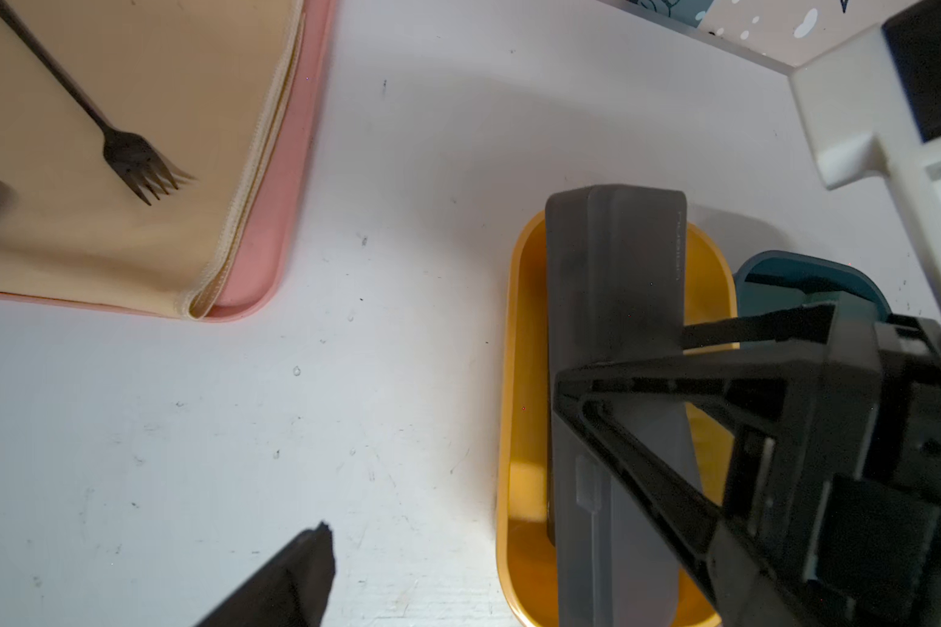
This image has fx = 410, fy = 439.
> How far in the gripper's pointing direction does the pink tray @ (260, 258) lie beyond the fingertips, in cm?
19 cm.
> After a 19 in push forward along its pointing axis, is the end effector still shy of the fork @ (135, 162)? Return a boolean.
False
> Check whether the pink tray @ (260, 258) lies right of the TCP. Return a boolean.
False
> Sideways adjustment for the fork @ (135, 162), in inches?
9 in left.
